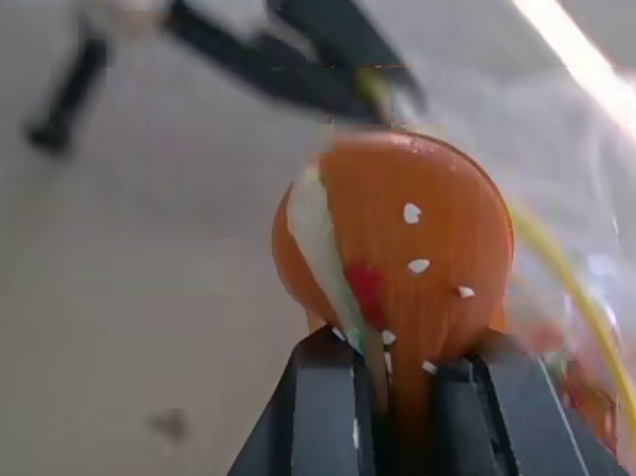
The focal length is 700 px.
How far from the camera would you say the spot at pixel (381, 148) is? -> approximately 86 mm
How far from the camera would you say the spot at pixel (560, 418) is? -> approximately 67 mm
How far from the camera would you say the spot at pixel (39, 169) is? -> approximately 201 mm
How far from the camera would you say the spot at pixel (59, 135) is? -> approximately 205 mm
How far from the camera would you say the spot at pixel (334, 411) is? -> approximately 68 mm
